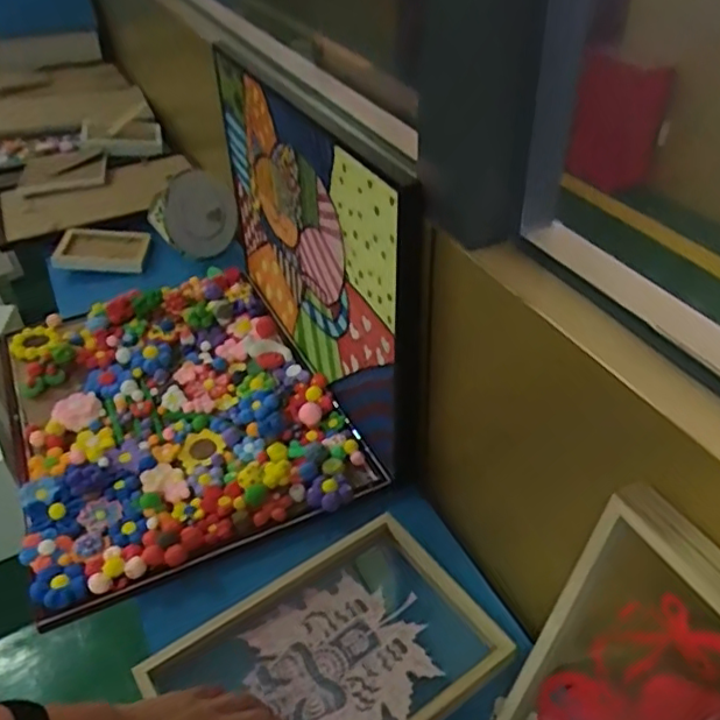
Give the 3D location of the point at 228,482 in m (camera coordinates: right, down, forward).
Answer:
(-0.157, 0.147, 0.812)

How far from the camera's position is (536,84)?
0.504 metres

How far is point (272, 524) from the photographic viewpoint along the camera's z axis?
0.770 metres

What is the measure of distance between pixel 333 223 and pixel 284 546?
369 mm

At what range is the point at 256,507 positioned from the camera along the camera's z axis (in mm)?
774

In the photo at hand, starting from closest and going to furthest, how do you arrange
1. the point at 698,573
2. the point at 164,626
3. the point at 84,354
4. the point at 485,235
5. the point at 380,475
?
1. the point at 698,573
2. the point at 485,235
3. the point at 164,626
4. the point at 380,475
5. the point at 84,354

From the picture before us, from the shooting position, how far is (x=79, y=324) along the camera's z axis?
3.575ft

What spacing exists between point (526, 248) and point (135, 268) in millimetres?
900

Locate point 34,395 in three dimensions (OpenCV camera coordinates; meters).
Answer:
(-0.477, 0.052, 0.994)

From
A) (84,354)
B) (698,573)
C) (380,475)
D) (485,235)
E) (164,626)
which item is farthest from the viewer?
(84,354)

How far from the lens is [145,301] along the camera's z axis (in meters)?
1.102

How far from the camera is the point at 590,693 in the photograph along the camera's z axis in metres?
0.492

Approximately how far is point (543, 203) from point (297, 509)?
0.431m

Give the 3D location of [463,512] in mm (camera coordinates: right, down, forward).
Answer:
(124, 183, 817)

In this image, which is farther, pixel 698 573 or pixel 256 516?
pixel 256 516

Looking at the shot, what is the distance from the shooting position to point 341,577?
0.713m

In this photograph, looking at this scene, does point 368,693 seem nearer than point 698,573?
No

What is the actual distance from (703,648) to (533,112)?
15.06 inches

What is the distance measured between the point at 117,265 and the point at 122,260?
3.3 centimetres

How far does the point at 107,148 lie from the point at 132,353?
3.503 ft

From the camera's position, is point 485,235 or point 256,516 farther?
point 256,516

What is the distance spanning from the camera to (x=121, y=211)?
143.3 cm

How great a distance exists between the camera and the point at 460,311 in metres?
0.672
